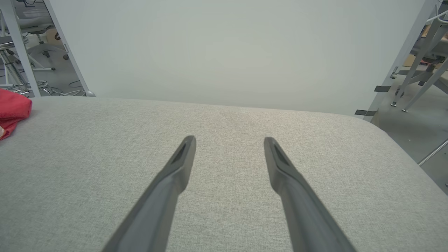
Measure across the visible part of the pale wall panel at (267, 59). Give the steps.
Physical size ≈ 120.5 cm
Endpoints: (75, 59), (405, 59)
Size in pixels = 405 - 75 = 330 px
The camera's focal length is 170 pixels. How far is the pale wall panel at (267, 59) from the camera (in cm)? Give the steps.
Depth = focal length × physical size / size in pixels = 170 × 120.5 / 330 = 62.1 cm
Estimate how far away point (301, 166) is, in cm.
28.6
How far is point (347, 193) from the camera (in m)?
0.248
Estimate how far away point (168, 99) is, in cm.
73.7
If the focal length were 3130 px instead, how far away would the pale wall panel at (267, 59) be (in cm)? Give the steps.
Depth = focal length × physical size / size in pixels = 3130 × 120.5 / 330 = 1142.9 cm
